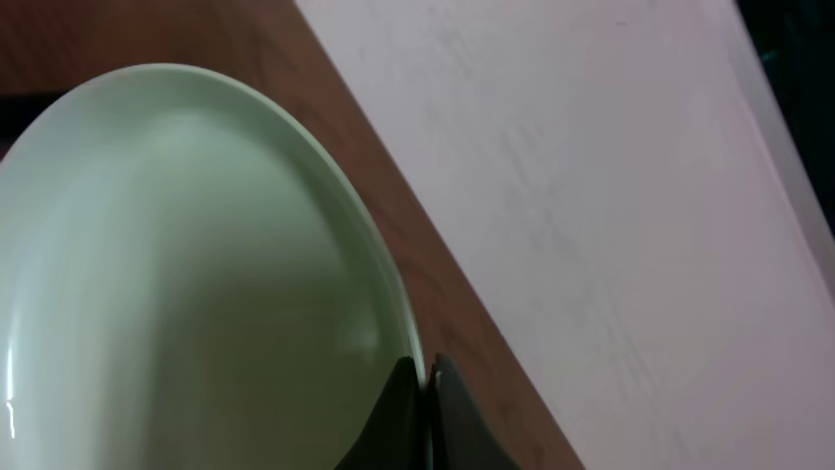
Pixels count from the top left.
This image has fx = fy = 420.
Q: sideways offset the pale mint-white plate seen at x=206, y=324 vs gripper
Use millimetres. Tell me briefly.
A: 63 mm to the left or so.
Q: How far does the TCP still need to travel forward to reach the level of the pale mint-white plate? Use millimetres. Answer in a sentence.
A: That'd be 33 mm.
